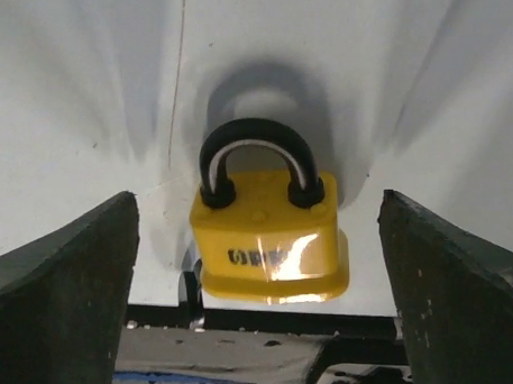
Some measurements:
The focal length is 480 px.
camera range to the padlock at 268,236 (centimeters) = 14
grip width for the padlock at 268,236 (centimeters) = 4
